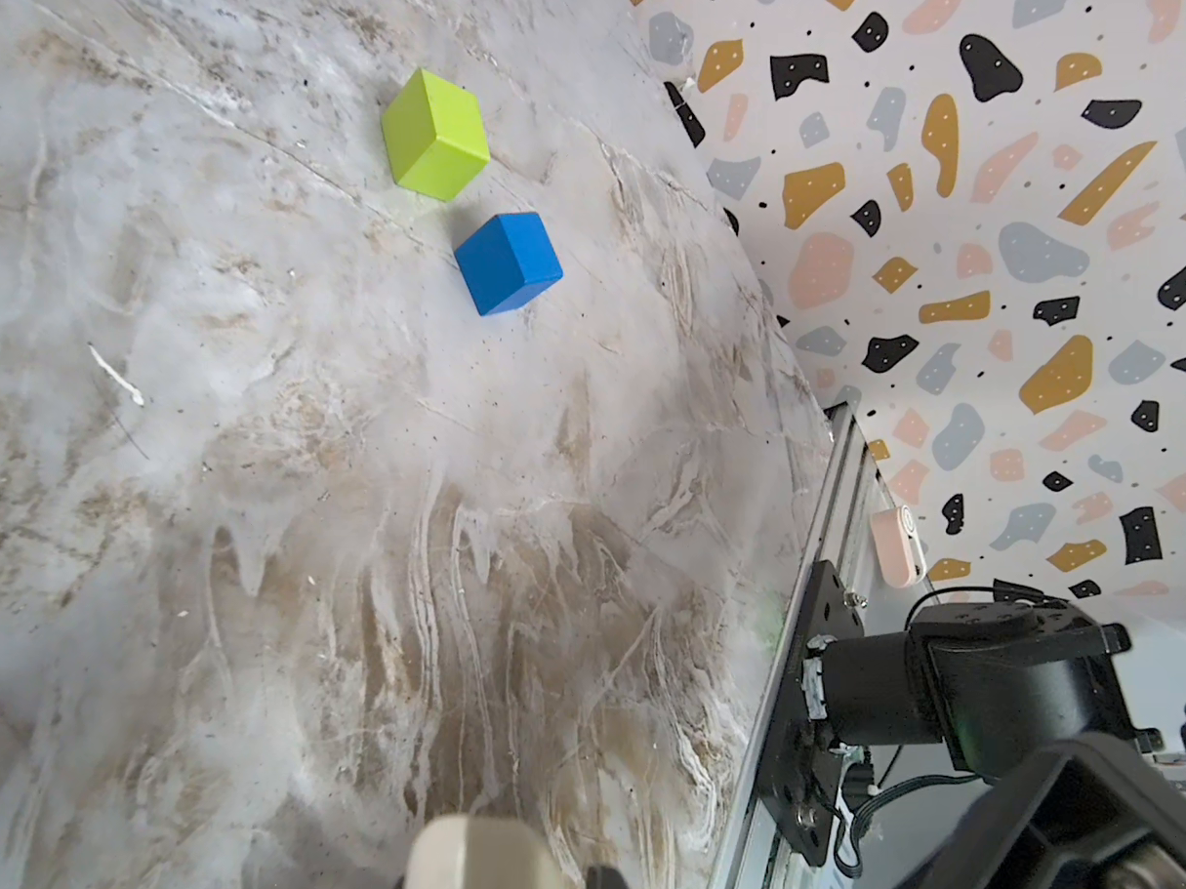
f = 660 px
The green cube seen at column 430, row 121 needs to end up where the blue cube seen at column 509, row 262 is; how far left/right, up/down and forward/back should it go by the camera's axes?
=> 0.031 m to the right, then 0.045 m down, then 0.018 m forward
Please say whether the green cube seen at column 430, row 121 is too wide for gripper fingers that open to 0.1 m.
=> No
